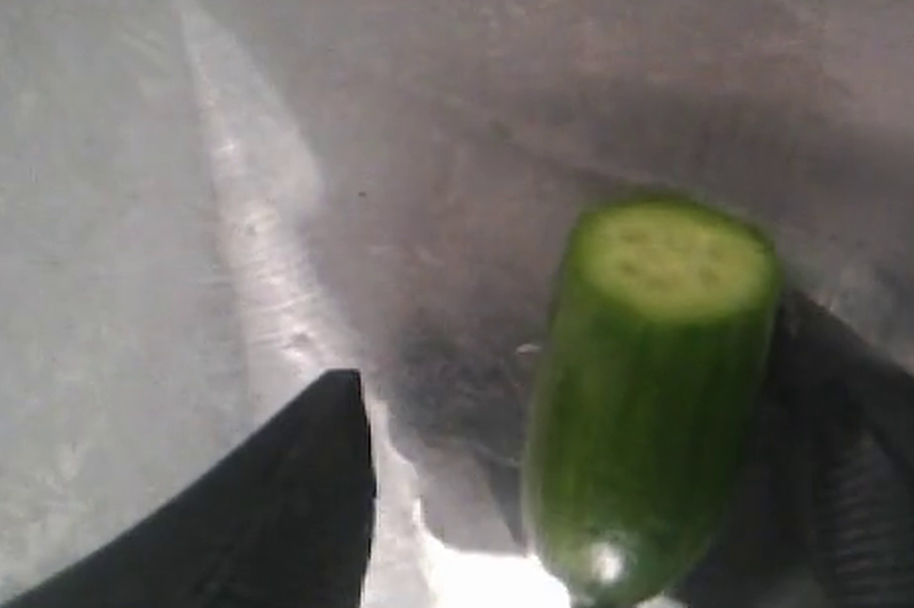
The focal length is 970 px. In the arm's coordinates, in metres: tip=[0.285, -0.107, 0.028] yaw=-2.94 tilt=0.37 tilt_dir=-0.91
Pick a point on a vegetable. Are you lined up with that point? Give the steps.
Vegetable: pixel (651, 383)
Where the gripper would land: (598, 441)
Error right in the picture ≈ 0.009 m
Error up in the picture ≈ 0.013 m
Picture right, in the arm's axes = (cos(yaw), sin(yaw)) = (cos(-2.94), sin(-2.94)) = (-0.980, -0.200)
Picture up, in the arm's axes = (-sin(yaw), cos(yaw)) = (0.200, -0.980)
Move = error right × picture right + error up × picture up = 0.009 × (-0.980, -0.200) + 0.013 × (0.200, -0.980) = (-0.006, -0.015) m
Target = tip + move = (0.285, -0.107) + (-0.006, -0.015) = (0.279, -0.122) m
Length of the move = √((-0.006)² + (-0.015)²) = 0.016 m
Lined up (within 0.02 m)? 0.016 < 0.02, so yes
